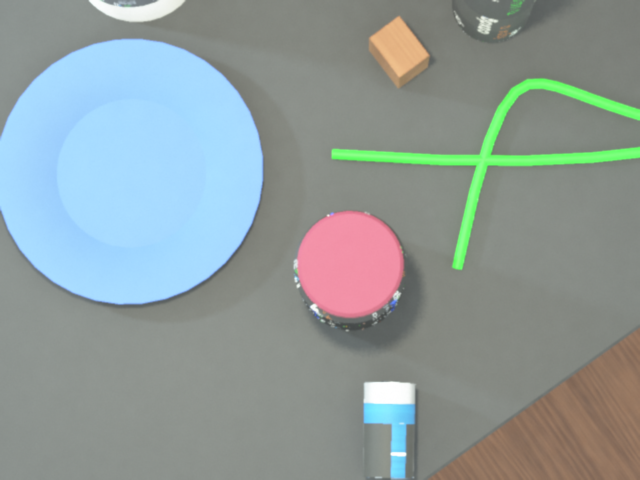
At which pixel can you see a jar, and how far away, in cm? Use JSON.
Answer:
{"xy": [350, 269], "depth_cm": 105.7}

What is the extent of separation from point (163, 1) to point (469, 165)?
0.756 ft

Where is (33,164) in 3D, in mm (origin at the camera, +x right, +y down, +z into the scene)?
(-191, -50, 1164)

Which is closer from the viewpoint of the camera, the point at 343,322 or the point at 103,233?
the point at 343,322

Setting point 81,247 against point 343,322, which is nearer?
point 343,322

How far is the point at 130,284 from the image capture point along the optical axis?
1.151 m

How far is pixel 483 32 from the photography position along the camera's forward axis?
1.145 m

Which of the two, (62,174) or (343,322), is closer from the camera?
(343,322)

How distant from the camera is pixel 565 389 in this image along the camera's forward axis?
1890mm

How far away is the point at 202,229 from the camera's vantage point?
3.796 feet

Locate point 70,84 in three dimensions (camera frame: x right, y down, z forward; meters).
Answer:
(-0.167, -0.104, 1.167)

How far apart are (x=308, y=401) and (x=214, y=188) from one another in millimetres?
155

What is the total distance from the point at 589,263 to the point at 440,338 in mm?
111

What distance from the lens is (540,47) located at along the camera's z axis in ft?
3.853

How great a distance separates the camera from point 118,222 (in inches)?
45.84

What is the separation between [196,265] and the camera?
115.1cm

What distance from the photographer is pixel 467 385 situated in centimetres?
115.1

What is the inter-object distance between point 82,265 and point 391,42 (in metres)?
0.251

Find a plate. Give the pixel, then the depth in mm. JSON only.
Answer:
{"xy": [129, 171], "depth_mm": 1168}
